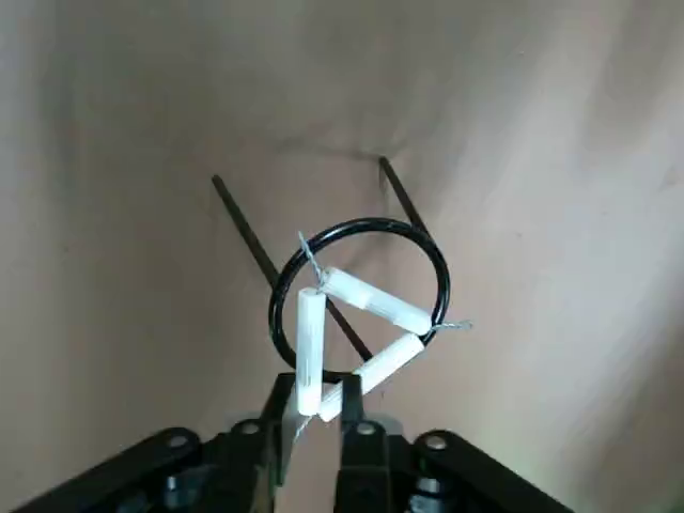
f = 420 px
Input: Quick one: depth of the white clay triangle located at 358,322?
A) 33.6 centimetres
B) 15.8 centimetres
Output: A
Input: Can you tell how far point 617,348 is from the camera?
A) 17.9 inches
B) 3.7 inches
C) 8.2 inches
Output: A
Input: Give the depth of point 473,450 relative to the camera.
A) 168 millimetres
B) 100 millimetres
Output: B
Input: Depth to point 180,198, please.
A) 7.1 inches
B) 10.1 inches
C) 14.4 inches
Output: B
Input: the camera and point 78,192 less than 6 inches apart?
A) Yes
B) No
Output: B
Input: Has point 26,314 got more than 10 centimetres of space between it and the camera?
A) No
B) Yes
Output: B
